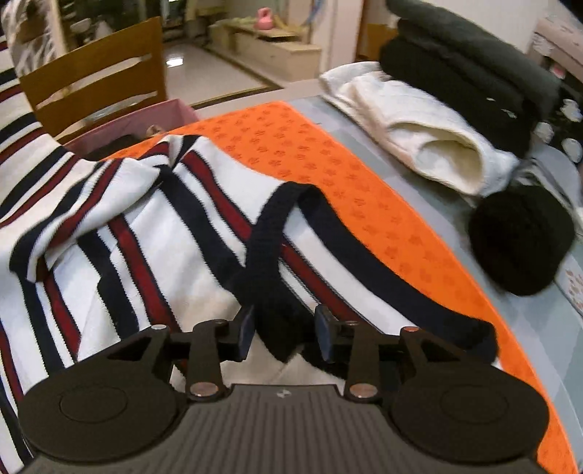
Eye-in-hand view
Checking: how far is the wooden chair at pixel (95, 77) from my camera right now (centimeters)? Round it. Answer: 48
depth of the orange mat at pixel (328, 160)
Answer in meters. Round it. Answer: 0.27
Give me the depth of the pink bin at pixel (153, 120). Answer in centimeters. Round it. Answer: 60
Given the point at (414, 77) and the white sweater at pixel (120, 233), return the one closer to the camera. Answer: white sweater at pixel (120, 233)
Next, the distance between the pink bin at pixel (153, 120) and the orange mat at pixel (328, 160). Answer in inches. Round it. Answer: 22
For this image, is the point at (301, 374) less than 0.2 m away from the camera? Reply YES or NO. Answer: YES
